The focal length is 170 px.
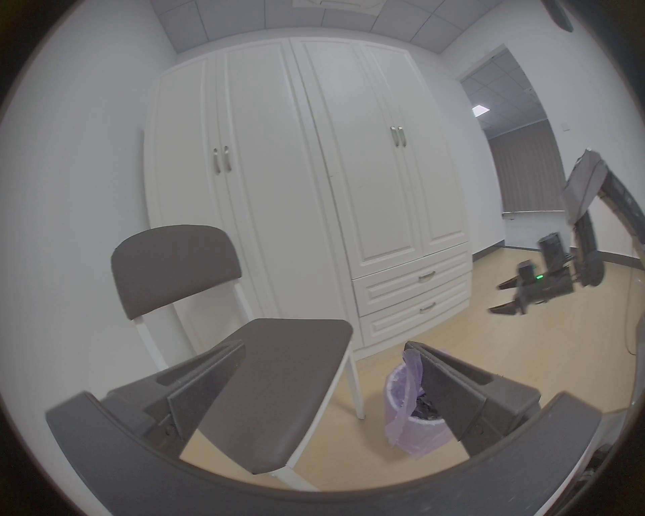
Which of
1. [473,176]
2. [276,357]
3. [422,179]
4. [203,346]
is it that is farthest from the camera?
[473,176]

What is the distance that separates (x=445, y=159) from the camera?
76.1 centimetres

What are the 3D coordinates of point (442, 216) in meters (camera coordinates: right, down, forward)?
(0.636, -0.227, 0.795)

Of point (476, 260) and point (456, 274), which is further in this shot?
point (476, 260)

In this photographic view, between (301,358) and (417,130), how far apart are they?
110.0 centimetres

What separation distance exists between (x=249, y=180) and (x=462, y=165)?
2.093 metres

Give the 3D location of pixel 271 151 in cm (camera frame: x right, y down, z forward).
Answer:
(-20.1, -42.8, 61.3)

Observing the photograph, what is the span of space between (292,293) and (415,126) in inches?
40.56

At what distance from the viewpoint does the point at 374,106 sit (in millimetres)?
656

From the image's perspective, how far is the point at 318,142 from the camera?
2.100 feet

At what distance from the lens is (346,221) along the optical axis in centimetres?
70.5

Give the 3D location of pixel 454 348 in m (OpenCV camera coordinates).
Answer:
(0.658, 0.444, 0.674)

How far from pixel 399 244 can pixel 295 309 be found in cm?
55.0

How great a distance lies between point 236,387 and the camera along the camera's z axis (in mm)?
264

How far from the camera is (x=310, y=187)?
0.661 m

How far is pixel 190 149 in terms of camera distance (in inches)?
21.41

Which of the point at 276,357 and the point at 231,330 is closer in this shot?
the point at 276,357

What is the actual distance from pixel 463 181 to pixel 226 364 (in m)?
2.244

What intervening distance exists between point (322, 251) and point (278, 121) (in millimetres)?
582

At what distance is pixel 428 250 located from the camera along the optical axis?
2.624ft

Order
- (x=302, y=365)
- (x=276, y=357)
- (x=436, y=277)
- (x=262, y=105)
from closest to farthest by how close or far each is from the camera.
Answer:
1. (x=302, y=365)
2. (x=276, y=357)
3. (x=262, y=105)
4. (x=436, y=277)

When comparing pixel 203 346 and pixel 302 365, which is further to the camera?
pixel 203 346

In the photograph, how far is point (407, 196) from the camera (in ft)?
2.440
